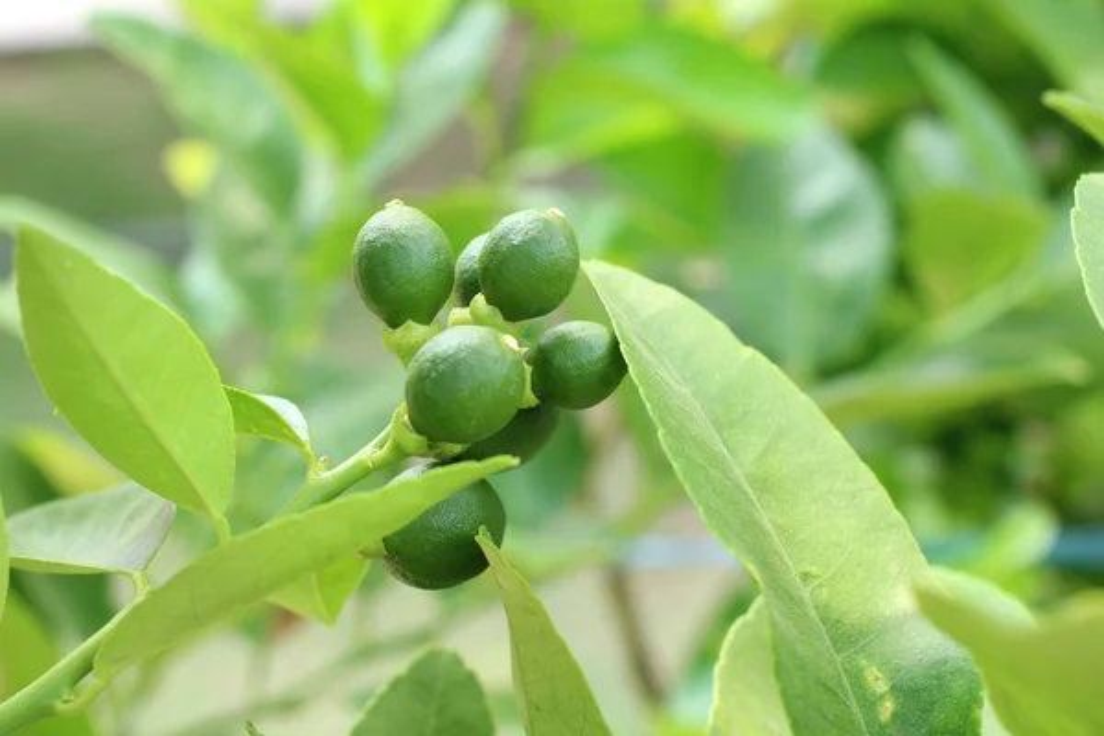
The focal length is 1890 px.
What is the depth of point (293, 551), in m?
0.275
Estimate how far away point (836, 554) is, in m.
0.307
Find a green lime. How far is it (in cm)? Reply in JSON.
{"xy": [403, 265], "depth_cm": 30.4}
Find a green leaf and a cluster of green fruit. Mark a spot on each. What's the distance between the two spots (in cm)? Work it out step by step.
Green leaf: at (273, 562), depth ≈ 27.7 cm
Cluster of green fruit: at (479, 363), depth ≈ 28.6 cm
Difference across the image ≈ 4.2 cm
Depth difference = 28.6 - 27.7 = 0.9 cm
Distance = √(difference across the image² + depth difference²) = √(4.2² + 0.9²) = 4.3 cm
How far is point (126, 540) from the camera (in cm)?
31.7
